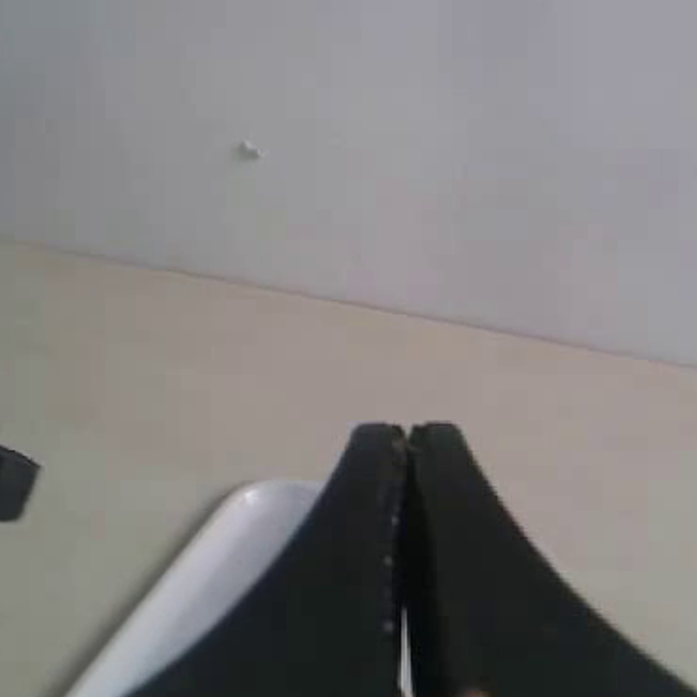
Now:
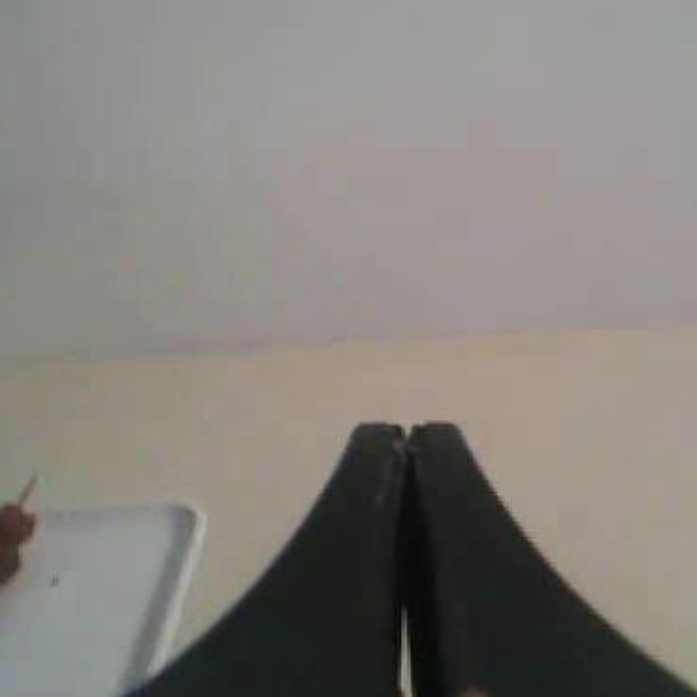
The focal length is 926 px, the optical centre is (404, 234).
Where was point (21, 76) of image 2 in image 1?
[431, 15]
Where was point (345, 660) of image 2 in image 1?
on the gripper
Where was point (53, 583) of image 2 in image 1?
hidden
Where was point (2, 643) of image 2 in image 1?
hidden
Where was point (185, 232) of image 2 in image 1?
[568, 209]
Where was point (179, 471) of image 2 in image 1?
[528, 485]
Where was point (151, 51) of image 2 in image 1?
[576, 5]
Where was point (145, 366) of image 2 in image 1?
[497, 338]
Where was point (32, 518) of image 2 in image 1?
hidden
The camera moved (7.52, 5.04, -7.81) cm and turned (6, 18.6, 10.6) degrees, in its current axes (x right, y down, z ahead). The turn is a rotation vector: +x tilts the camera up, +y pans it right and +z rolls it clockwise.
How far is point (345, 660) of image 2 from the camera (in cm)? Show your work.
Same point in image 1: it moves with the camera, so can't triangulate
Estimated depth: about 6.8 cm
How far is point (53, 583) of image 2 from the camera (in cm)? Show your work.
Same point in image 1: hidden, so can't triangulate
Estimated depth: about 51.6 cm
